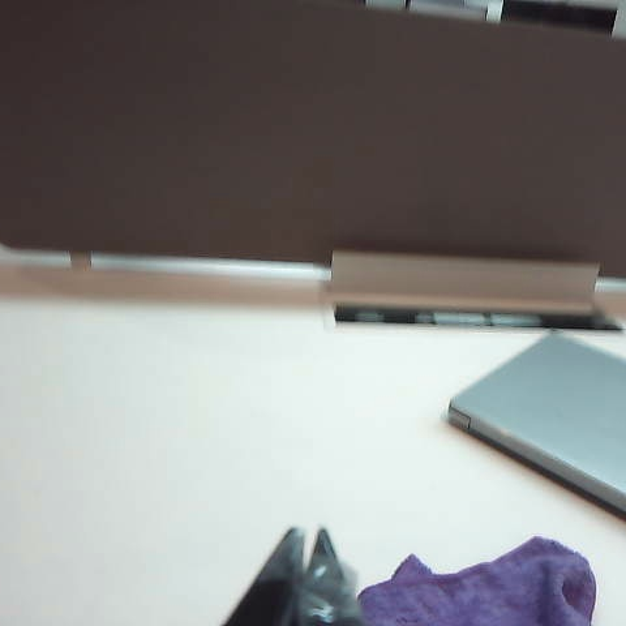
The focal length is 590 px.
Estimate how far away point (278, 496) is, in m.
0.440
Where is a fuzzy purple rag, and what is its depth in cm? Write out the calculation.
Location: (541, 583)
Edges: (384, 581), (594, 581)
Size in pixels = 594 - 384 = 210 px
Physical size: about 13.3 cm
Depth = focal length * physical size / size in pixels = 590 * 13.3 / 210 = 37.4 cm
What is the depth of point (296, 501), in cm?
43.7
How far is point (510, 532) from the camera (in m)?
0.431
